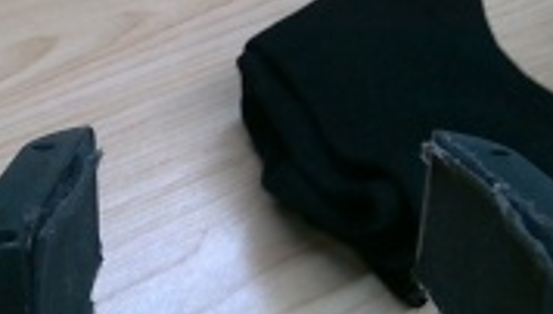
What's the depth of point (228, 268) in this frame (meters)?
0.185 m.
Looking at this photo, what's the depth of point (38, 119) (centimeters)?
20.1 cm.
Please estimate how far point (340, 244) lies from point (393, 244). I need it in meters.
0.033 m.
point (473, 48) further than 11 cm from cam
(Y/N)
Y.
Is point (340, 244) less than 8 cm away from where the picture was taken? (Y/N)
N.
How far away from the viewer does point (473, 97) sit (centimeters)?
20.5 cm.
